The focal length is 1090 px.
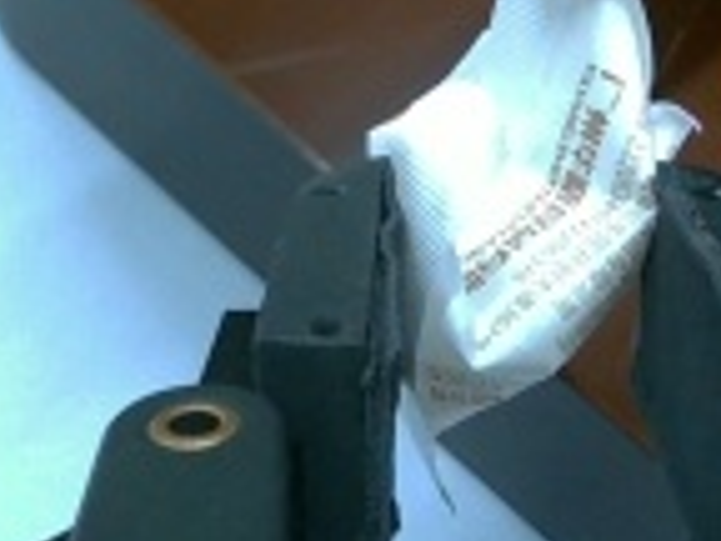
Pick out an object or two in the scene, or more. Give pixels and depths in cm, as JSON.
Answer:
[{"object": "crumpled white sachet", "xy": [533, 192], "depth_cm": 10.2}]

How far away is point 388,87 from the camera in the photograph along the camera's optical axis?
0.712 feet

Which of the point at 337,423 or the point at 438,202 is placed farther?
the point at 438,202

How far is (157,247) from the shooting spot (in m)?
0.205

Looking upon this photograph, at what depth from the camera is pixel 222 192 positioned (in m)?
0.183

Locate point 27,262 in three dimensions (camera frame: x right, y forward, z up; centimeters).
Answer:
(-6.0, 20.3, 0.2)

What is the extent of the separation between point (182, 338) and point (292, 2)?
0.241ft

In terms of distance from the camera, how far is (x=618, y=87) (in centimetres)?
9.8

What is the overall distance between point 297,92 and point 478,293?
0.124 meters

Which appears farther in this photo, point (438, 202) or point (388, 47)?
point (388, 47)

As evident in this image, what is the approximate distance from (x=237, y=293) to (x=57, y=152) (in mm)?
45

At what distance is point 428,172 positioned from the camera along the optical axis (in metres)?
0.105

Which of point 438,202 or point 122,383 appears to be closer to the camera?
point 438,202

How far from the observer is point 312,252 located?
0.086m

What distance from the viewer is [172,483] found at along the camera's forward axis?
0.066 m

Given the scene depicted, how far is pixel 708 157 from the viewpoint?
0.216 metres

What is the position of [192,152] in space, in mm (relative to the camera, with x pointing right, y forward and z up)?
(-27, 180, 20)

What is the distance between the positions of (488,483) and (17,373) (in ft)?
0.276
